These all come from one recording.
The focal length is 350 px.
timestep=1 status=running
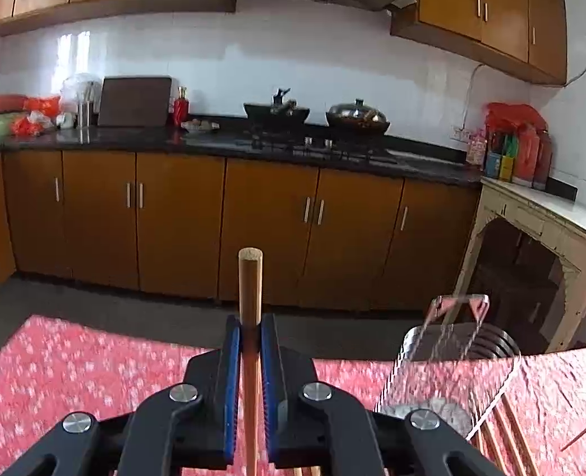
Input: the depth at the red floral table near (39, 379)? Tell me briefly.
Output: Somewhere near 0.31 metres.
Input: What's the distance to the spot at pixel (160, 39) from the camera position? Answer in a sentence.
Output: I'd estimate 1.59 metres.
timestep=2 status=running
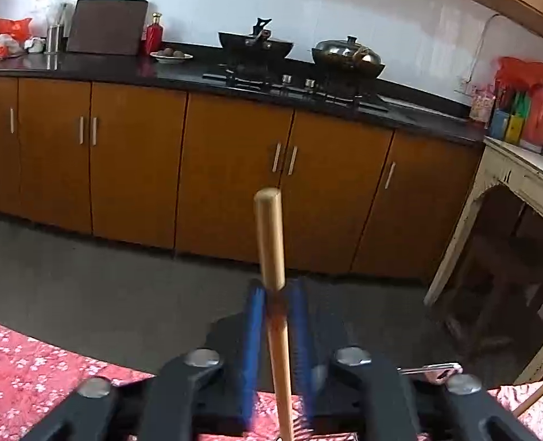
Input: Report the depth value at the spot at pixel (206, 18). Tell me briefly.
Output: 1.49 metres or so.
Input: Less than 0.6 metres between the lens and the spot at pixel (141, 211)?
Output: no
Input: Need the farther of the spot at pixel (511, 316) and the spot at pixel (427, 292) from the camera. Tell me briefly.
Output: the spot at pixel (427, 292)
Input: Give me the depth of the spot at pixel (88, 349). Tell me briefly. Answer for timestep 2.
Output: 0.96 metres or so.
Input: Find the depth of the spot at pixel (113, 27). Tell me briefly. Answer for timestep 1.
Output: Maybe 1.52 metres.
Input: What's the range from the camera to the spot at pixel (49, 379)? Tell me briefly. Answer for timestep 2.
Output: About 0.27 metres.
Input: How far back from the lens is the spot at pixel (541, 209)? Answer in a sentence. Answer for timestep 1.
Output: The depth is 0.98 metres.
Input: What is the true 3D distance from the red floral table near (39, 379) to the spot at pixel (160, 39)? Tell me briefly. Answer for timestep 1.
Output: ~1.86 metres
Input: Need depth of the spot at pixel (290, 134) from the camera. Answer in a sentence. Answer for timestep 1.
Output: Its depth is about 1.57 metres.
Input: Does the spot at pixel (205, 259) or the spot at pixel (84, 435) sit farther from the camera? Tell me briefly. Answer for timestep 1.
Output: The spot at pixel (205, 259).
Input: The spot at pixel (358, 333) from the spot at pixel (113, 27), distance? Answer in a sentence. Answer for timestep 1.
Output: It's about 2.11 metres.
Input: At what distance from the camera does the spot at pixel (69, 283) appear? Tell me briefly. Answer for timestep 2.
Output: Around 1.18 metres.
